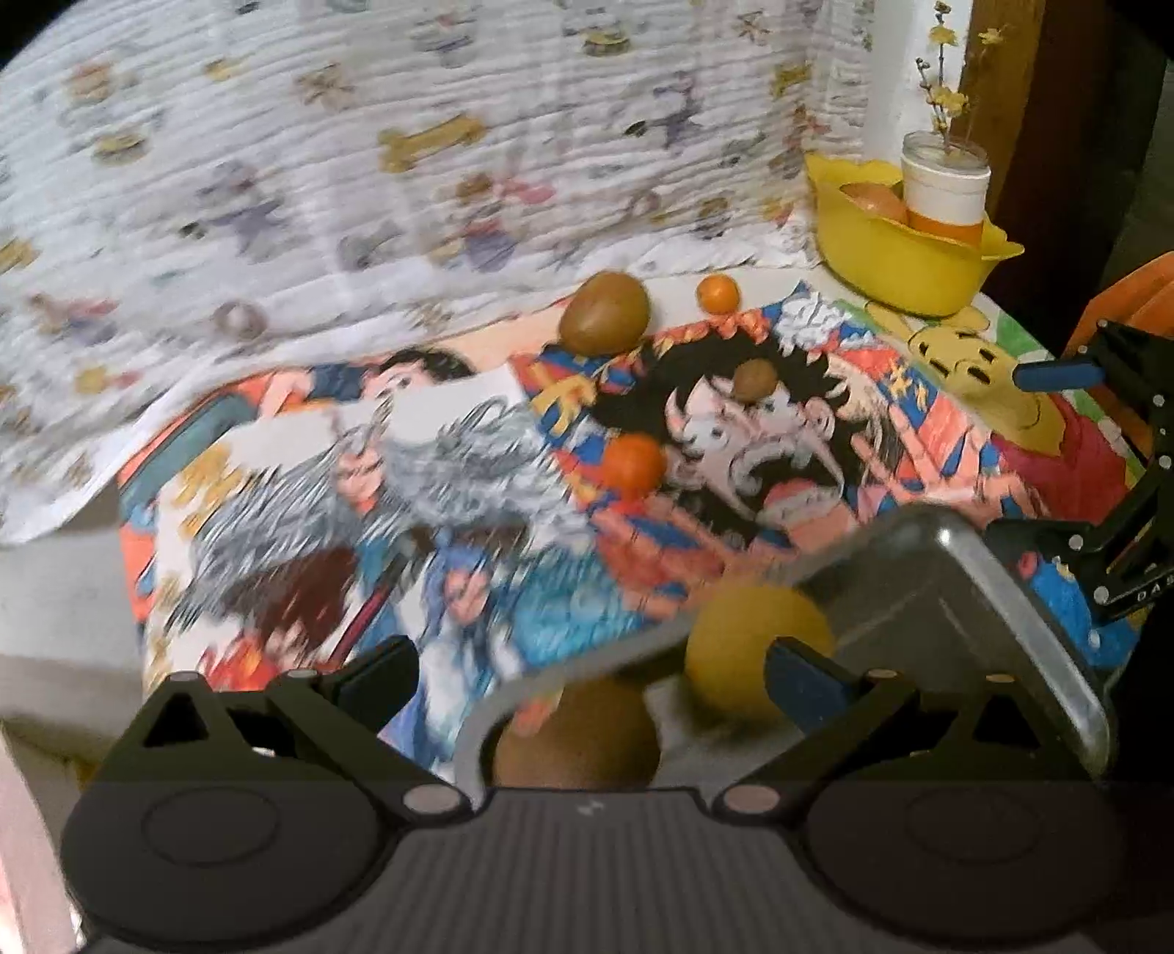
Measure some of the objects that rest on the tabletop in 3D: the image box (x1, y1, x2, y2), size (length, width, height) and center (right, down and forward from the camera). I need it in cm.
small orange fruit: [599, 434, 666, 499], [3.1, 2.5, 2.5], [2.4, -0.3, 28.7] cm

